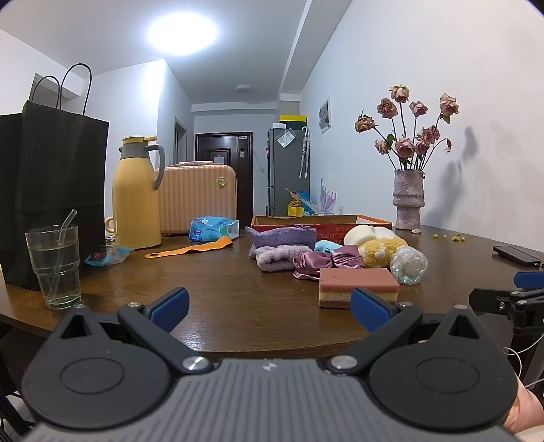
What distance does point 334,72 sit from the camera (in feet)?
7.088

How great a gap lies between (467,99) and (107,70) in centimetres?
396.7

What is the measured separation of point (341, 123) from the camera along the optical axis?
2.130 meters

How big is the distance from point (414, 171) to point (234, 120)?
4663mm

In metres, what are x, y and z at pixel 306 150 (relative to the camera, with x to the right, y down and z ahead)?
(0.482, -1.057, 3.373)

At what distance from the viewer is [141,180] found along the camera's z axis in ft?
1.977

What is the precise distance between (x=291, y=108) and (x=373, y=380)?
169.26 inches

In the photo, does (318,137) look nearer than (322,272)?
No

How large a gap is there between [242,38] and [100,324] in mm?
3268

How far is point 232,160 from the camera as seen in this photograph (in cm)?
497.8

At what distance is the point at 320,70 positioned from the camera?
2.582 meters

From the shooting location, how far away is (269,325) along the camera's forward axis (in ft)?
0.844

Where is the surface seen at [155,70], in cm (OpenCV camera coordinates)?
(-150.8, -204.7, 261.7)

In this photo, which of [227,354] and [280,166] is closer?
[227,354]

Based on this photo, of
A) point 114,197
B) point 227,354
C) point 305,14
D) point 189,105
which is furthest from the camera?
point 189,105

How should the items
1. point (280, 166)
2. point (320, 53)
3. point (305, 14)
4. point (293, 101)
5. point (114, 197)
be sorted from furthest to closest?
point (293, 101) → point (280, 166) → point (320, 53) → point (305, 14) → point (114, 197)

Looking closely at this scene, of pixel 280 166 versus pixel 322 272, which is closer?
pixel 322 272

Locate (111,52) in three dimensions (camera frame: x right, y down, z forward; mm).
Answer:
(-1986, -2169, 2131)

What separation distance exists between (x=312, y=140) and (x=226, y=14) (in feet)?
6.437

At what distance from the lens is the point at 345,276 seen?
1.034 feet

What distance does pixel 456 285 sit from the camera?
32.0 cm

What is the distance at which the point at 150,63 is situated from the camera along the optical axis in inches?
101.95

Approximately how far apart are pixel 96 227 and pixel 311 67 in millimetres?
3320
